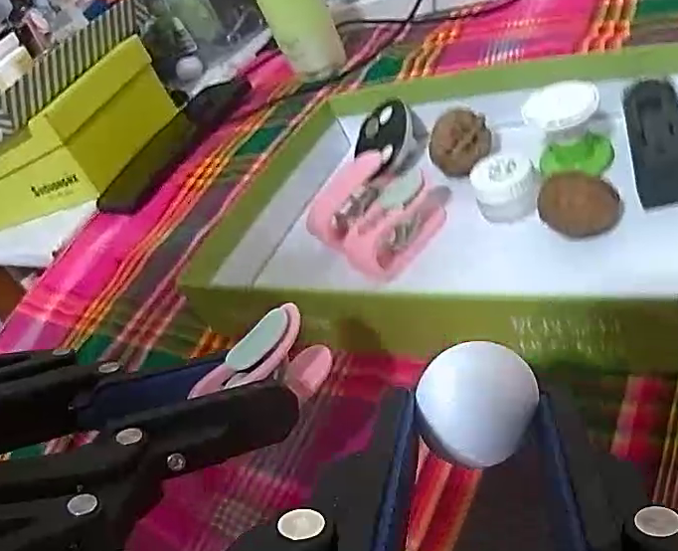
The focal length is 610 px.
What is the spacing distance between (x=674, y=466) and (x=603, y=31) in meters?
0.286

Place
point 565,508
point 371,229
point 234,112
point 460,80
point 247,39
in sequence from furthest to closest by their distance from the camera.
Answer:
point 247,39, point 234,112, point 460,80, point 371,229, point 565,508

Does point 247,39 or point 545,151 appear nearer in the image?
point 545,151

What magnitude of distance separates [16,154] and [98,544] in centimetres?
53.0

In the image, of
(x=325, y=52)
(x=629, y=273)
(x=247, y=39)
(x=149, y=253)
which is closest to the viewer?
(x=629, y=273)

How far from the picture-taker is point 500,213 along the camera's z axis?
0.778 feet

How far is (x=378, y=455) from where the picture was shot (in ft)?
0.317

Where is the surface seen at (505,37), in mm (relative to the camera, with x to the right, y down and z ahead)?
(107, -160, 377)

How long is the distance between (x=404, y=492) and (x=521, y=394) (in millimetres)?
32

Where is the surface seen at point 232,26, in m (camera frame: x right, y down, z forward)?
(-0.137, -0.291, 0.682)

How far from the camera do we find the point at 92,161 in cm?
52.8

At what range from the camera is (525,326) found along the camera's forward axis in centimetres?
16.9

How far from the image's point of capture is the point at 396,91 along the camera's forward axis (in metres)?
0.309

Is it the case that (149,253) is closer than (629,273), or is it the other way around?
(629,273)

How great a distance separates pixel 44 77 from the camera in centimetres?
50.4

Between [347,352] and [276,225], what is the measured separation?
0.099 meters

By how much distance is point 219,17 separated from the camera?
2.193ft

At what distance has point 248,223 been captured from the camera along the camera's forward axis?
29.5 cm

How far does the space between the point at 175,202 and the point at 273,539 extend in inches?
14.73

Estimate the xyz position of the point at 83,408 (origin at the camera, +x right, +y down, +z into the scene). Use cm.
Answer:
(-7.7, 3.9, 16.7)

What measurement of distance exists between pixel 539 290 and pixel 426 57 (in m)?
0.247

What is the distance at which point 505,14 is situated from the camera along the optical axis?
0.412 meters

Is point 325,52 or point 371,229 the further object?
point 325,52
